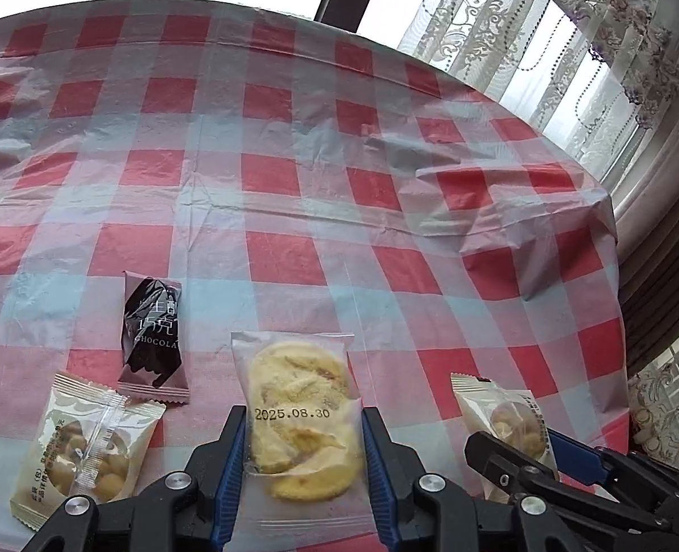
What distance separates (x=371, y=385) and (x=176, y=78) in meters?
0.38

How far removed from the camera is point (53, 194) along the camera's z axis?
0.716 ft

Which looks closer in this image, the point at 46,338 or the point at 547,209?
the point at 46,338

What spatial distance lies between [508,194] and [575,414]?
0.25 metres

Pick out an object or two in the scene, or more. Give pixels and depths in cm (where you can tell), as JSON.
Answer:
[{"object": "cloth", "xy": [210, 152], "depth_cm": 31.2}, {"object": "counter", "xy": [252, 173], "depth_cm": 31.8}, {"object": "red-and-white checked tablecloth", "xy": [281, 173], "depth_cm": 33.2}, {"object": "clear cracker packet", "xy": [298, 416]}, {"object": "dark chocolate packet", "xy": [152, 331], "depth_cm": 15.2}]

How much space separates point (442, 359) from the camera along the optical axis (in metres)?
0.25

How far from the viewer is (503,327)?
1.018ft

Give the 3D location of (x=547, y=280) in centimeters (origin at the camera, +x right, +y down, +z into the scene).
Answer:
(22.9, -0.3, 33.6)

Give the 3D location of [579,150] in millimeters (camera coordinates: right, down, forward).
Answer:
(649, -362, 735)

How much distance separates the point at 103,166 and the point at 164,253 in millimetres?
138

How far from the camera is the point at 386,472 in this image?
0.08m

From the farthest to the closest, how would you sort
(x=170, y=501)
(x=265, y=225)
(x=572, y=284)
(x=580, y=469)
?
(x=572, y=284) > (x=265, y=225) > (x=580, y=469) > (x=170, y=501)

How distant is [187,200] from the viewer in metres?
0.27

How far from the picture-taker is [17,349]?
129 millimetres

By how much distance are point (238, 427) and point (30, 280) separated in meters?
0.18

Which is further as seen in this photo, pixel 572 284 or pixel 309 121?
pixel 309 121

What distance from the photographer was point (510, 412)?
0.485ft

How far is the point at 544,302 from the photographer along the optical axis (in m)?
0.34
